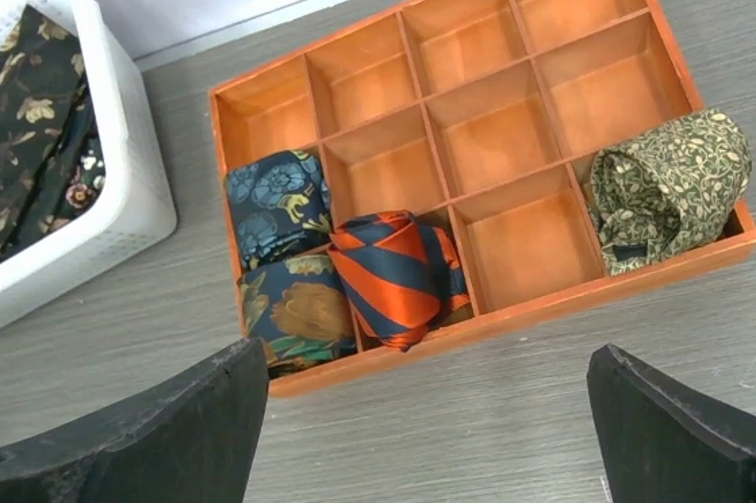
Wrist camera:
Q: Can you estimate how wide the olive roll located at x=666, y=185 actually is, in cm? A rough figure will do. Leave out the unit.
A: 10
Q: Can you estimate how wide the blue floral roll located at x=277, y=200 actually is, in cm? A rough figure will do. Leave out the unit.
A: 7
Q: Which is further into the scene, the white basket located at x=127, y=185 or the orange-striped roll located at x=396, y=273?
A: white basket
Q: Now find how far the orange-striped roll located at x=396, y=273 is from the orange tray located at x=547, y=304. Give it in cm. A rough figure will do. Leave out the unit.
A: 10
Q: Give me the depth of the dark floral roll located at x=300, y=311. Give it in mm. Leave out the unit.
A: 386
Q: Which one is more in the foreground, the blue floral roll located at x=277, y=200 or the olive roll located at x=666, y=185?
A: olive roll
